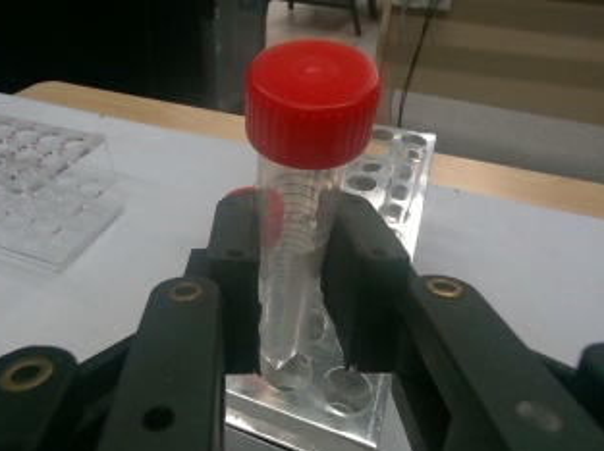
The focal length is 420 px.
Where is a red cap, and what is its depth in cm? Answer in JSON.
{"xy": [313, 79], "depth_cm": 5.9}
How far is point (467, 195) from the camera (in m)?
0.38
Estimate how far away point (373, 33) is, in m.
3.17
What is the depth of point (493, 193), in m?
0.42
